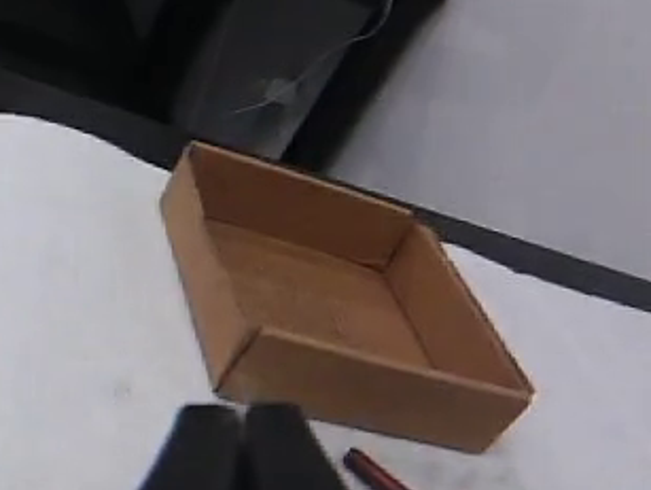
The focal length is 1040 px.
does the box at 378,391 sit further than 60 cm away from the lens
Return a boolean. False
I want to know how far point 613,423 is from the camera. I need it in centimeters. 53.9 cm
Which one is deeper in the image, point 550,336 or point 242,321? Point 550,336
depth of point 81,319
I need it in centimeters. 40.0 cm
hey which is further back, point 278,208 or point 386,463 Point 278,208
